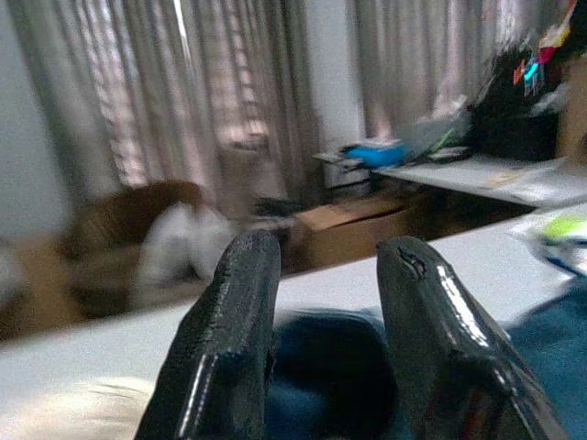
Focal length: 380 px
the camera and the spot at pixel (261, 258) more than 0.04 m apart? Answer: yes
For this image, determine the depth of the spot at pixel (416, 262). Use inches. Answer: 3.1 in
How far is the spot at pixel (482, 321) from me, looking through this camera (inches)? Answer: 2.6 in
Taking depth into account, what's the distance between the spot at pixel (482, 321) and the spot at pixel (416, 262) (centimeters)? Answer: 1.8 cm
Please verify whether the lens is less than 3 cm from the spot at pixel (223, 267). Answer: no
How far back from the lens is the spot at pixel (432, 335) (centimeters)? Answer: 6.4 cm
